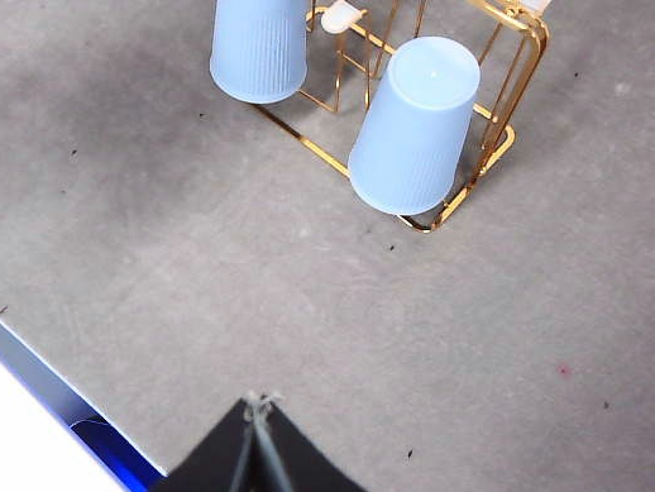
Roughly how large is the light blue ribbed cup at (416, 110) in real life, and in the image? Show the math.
Actual size ≈ 12.4 cm
Edge pixels: (389, 213), (437, 37)
Size in pixels = √((437 − 389)² + (213 − 37)²) = 182 px
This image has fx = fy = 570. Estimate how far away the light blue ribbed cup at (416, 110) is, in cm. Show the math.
Distance = focal length × actual size ÷ size in pixels = 570 × 12.4 ÷ 182 = 38.8 cm
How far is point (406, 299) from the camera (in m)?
0.459
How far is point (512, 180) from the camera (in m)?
0.485
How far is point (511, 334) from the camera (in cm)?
44.4
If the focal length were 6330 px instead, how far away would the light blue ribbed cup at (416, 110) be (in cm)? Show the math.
Distance = focal length × actual size ÷ size in pixels = 6330 × 12.4 ÷ 182 = 431.3 cm
